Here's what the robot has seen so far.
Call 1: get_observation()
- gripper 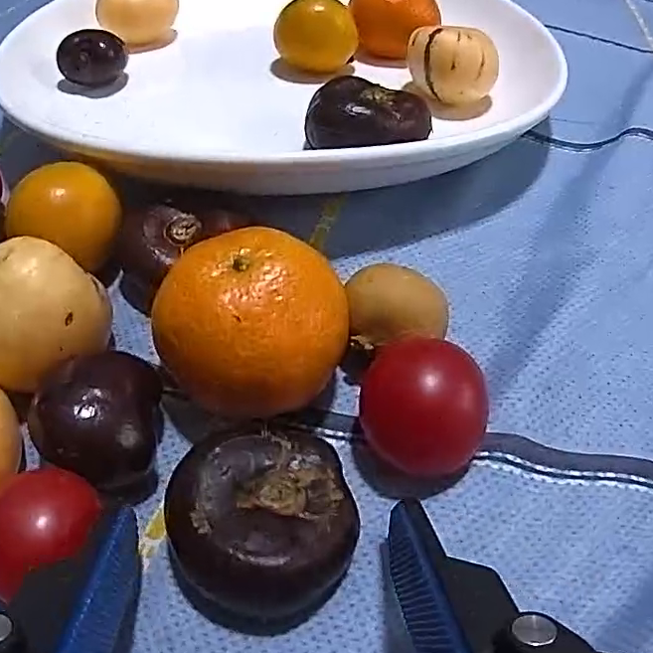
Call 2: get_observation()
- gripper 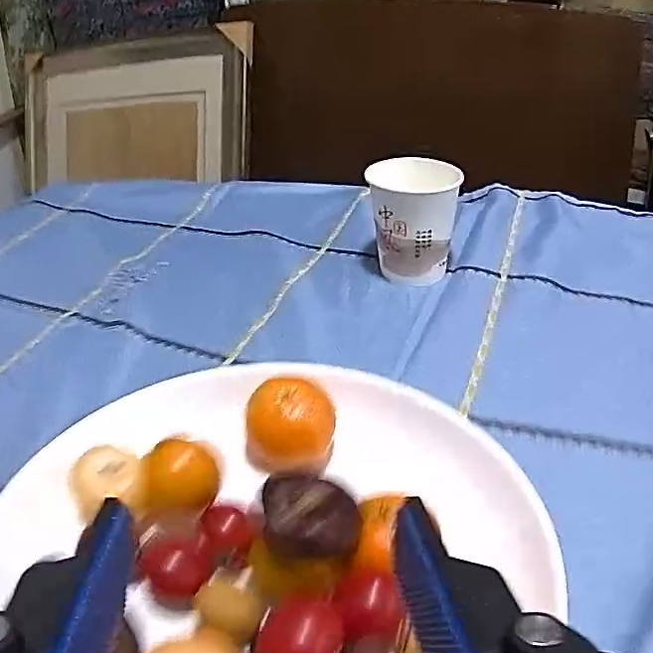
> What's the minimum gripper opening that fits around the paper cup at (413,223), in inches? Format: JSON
{"result_in": 2.4}
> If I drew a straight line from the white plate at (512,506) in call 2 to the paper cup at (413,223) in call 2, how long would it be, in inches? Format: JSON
{"result_in": 9.4}
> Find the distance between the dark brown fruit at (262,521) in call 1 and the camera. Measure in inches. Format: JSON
{"result_in": 4.6}
